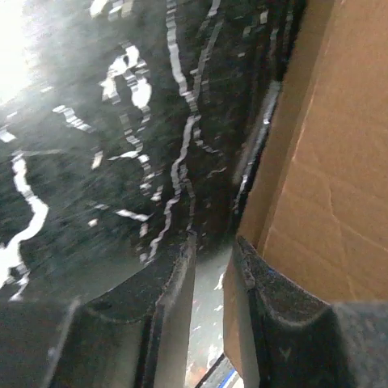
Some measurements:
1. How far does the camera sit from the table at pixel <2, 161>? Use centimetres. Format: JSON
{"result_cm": 8.3}
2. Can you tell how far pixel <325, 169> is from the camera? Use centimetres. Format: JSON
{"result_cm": 13.5}
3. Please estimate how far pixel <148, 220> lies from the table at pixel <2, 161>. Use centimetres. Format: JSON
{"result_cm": 6.5}
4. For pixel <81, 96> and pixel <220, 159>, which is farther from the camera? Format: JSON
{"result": "pixel <220, 159>"}
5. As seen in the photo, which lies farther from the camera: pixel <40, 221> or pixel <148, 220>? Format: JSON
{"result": "pixel <148, 220>"}
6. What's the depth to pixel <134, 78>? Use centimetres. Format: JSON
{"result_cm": 10.3}
